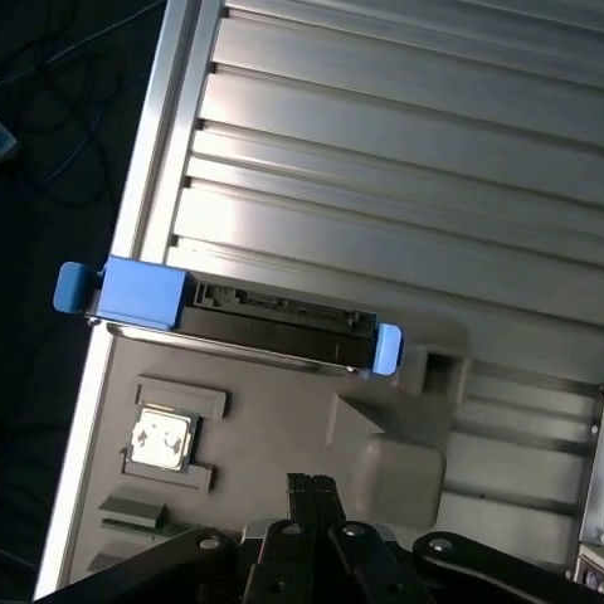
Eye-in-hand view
Checking: how far is the small square silver processor chip from my camera right now?

30.2 centimetres

Give your best guess for how wide the small square silver processor chip is.

3.6 centimetres

